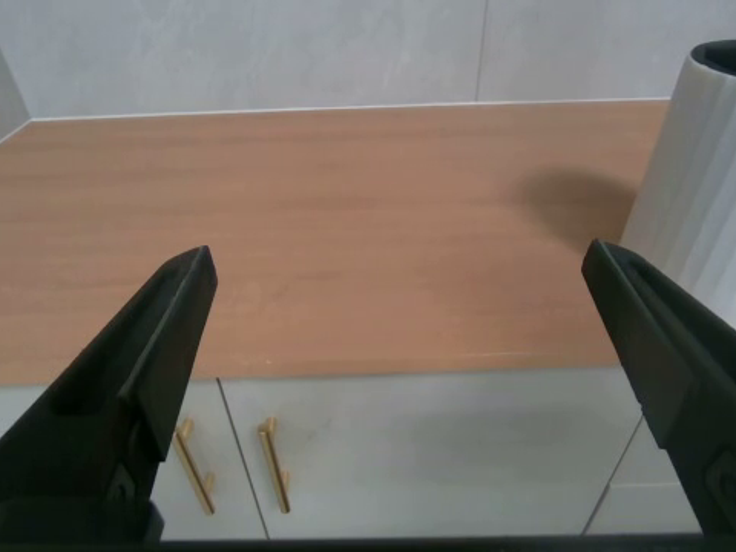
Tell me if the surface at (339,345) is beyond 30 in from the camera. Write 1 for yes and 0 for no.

0

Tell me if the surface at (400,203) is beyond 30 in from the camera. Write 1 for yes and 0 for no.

0

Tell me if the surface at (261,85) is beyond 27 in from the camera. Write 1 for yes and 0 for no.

1

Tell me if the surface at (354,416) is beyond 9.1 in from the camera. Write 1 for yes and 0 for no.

1

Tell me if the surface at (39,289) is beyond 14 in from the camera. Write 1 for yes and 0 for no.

1

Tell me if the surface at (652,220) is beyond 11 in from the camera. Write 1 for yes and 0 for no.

1

